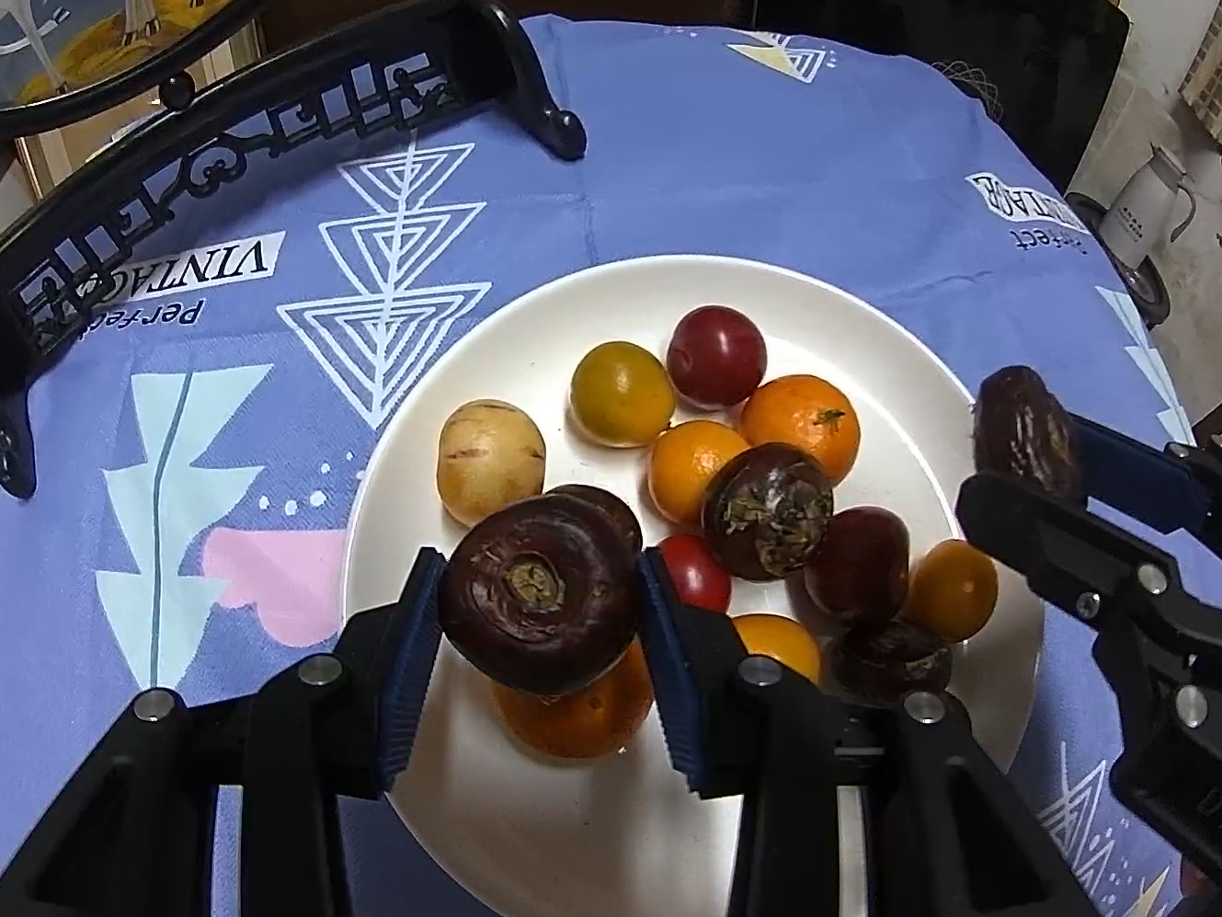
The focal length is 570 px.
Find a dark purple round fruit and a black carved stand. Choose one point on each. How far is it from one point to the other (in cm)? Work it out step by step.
Dark purple round fruit: pixel (537, 598), depth ≈ 10.5 cm
Black carved stand: pixel (440, 54), depth ≈ 28.0 cm
Difference across the image ≈ 25.8 cm
Depth difference = 28.0 - 10.5 = 17.5 cm
Total distance = sqrt(difference across the image^2 + depth difference^2) = sqrt(25.8^2 + 17.5^2) = 31.2 cm
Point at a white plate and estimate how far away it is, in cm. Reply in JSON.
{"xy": [603, 855], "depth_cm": 13.9}
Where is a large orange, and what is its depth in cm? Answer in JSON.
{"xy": [803, 411], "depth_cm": 17.3}
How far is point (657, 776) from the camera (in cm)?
15.3
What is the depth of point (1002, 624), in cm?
15.1
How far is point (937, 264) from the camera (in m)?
0.25
